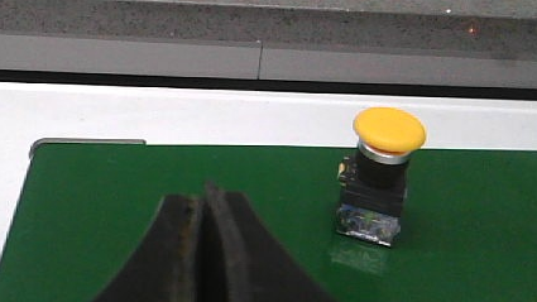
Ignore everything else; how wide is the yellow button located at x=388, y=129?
3.7cm
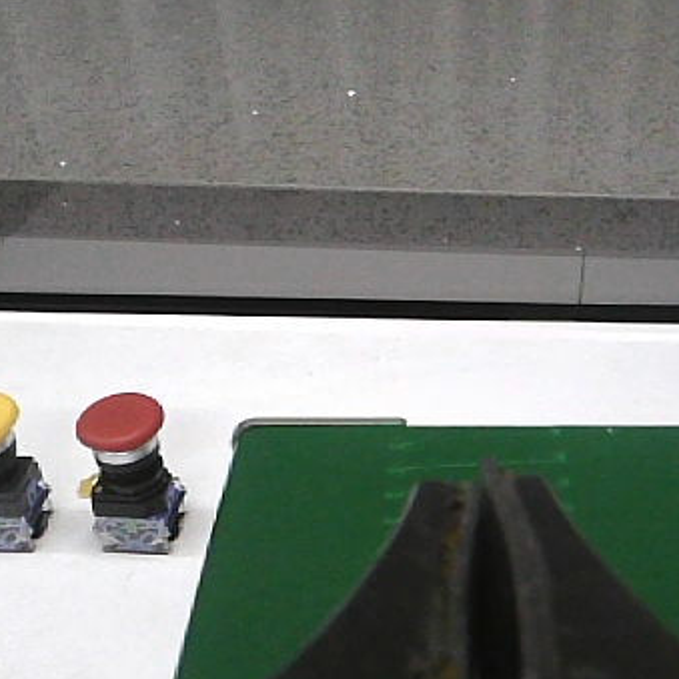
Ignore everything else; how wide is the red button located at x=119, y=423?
3.7cm
